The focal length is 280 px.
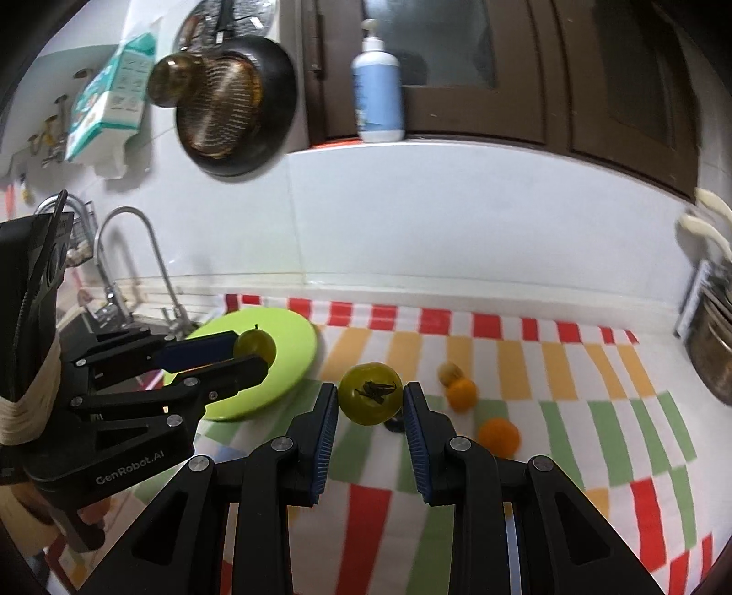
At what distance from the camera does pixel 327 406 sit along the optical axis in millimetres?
103

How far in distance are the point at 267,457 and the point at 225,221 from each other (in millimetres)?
438

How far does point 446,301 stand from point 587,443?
263mm

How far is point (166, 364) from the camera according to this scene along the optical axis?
134 millimetres

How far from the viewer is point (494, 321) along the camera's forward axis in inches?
14.53

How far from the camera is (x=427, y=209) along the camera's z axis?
0.337 metres

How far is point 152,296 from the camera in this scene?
52.7cm

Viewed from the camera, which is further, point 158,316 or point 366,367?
point 158,316

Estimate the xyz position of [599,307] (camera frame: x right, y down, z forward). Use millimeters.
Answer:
(353, -11, 329)

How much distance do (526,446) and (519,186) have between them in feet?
0.973

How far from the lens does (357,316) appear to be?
410 mm

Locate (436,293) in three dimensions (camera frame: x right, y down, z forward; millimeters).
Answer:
(92, -30, 385)

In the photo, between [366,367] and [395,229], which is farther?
[395,229]

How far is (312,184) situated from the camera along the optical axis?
34.7 centimetres

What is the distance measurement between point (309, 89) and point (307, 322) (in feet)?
1.171

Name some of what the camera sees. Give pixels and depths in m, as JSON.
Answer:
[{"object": "pale small fruit", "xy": [449, 370], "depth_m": 0.285}, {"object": "tabletop", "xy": [461, 351], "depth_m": 0.341}, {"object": "striped cloth", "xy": [526, 366], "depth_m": 0.305}, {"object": "blurred pump bottle", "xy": [378, 87], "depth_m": 0.264}]

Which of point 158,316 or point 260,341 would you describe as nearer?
point 260,341

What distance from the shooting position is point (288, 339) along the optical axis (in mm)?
367
